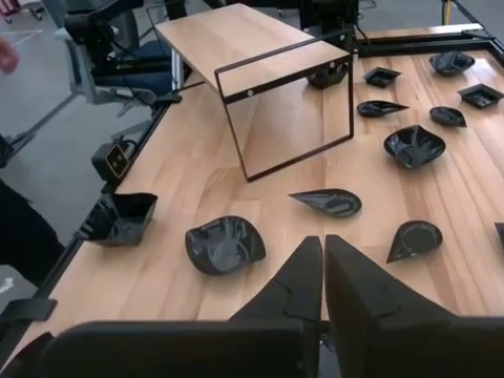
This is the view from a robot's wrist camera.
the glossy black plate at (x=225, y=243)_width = 8.4 cm
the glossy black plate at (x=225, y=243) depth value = 40.4 cm
